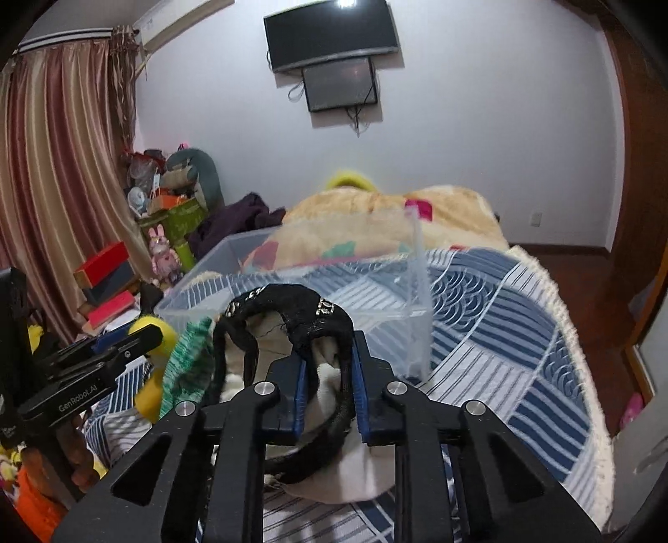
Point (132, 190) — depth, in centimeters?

147.9 cm.

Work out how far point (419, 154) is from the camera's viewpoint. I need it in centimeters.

131.0 cm.

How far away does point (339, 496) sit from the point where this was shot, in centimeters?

10.2 cm.

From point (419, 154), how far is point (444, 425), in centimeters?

154.2 cm.

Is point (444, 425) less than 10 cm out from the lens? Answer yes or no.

Yes.

